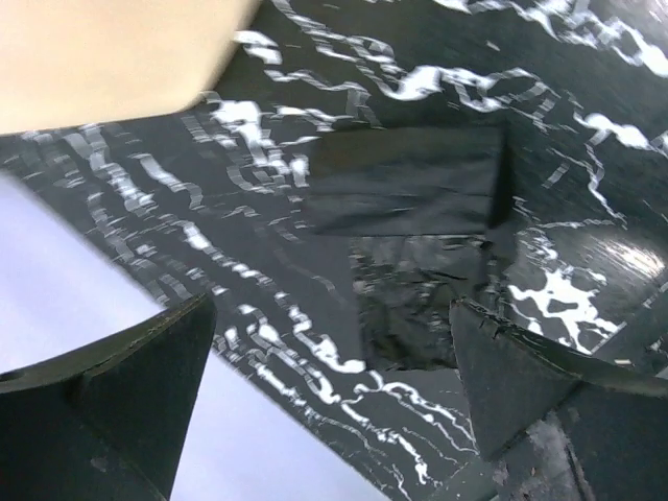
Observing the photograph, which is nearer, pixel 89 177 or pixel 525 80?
pixel 525 80

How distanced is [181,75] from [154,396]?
0.756 ft

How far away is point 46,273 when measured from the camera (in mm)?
460

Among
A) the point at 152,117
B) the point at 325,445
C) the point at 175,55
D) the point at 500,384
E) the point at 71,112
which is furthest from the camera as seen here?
the point at 325,445

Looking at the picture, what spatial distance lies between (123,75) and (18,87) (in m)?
0.06

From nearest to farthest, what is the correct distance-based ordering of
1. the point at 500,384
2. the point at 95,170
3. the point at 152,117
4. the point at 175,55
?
the point at 500,384 → the point at 175,55 → the point at 152,117 → the point at 95,170

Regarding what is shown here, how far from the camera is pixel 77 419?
0.234ft

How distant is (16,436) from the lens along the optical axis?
0.192 feet

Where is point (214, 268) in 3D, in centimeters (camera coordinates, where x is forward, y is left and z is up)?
(38.0, 11.3, -1.3)

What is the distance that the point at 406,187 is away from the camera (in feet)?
0.80

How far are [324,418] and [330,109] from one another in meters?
0.27

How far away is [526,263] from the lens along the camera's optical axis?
248 millimetres

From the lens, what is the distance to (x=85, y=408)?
0.240 ft

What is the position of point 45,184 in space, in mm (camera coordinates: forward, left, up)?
(471, 340, 82)

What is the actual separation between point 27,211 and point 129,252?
7.65 inches

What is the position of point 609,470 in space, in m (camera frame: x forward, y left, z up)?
(0.066, -0.045, -0.035)

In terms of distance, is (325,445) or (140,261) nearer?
(325,445)

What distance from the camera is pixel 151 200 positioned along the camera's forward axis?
0.39 metres

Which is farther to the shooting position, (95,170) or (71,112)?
(95,170)

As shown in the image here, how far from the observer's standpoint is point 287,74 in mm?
280

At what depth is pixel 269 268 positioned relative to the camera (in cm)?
34.8

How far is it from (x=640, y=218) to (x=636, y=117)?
0.05m

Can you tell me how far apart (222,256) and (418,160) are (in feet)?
0.68
